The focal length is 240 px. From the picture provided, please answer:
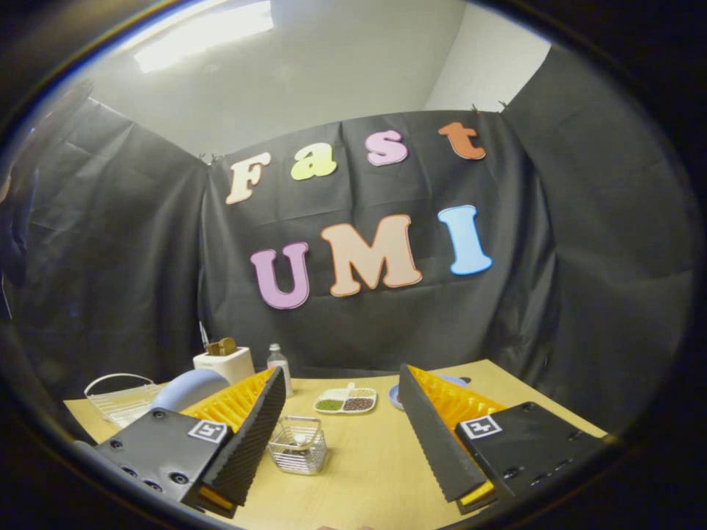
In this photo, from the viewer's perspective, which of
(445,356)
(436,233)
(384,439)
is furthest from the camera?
(436,233)

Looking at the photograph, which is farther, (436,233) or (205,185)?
(205,185)

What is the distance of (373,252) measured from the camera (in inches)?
37.90

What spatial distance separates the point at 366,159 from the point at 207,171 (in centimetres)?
105.8

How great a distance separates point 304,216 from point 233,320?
0.652 m

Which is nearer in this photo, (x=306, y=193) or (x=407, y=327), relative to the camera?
(x=407, y=327)

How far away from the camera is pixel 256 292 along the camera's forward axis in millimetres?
1051

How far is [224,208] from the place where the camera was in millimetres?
1172

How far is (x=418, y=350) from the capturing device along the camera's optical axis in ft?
2.820

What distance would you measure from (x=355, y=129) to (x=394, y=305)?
1.081 m

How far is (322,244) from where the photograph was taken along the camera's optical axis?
1.022 m

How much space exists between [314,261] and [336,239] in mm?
145

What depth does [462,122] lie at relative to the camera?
3.247 feet

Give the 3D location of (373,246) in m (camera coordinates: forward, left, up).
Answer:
(0.968, -0.079, 0.087)

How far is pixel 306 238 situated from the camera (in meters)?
1.043

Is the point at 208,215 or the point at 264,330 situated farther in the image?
the point at 208,215

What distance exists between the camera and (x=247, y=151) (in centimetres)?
128.6

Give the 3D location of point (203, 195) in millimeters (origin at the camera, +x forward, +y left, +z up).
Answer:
(1207, 904, 498)

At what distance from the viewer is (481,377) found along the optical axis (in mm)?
582

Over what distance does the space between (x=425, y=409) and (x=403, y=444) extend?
0.398 meters

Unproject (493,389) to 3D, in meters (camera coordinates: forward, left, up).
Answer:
(0.488, -0.383, -0.378)

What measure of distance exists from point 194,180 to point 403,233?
4.095 ft

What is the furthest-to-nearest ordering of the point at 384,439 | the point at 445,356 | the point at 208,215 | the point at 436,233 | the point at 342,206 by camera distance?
the point at 208,215, the point at 342,206, the point at 436,233, the point at 445,356, the point at 384,439
